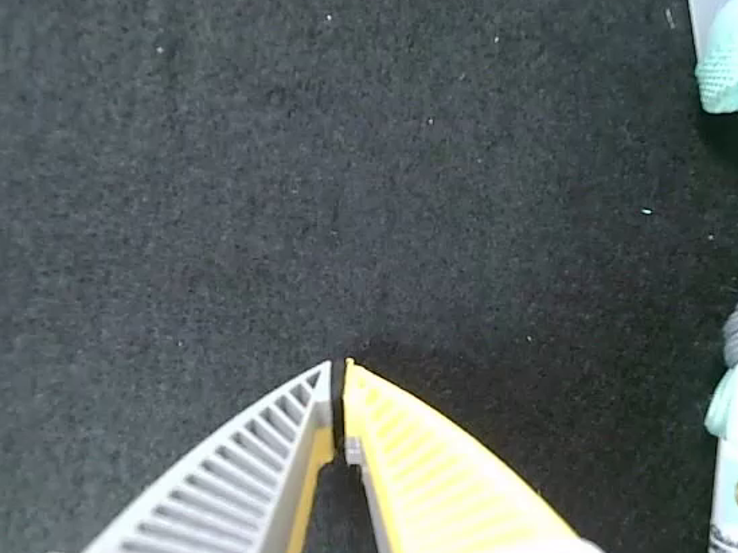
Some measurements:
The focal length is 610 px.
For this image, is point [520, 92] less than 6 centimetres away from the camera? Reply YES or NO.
NO
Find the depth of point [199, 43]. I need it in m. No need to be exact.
0.13 metres
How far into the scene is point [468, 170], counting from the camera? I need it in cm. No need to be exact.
13 centimetres
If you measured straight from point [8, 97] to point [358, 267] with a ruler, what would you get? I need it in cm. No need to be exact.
8 centimetres
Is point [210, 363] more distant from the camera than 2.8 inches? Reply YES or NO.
YES
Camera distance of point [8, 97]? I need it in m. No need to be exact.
0.13 metres
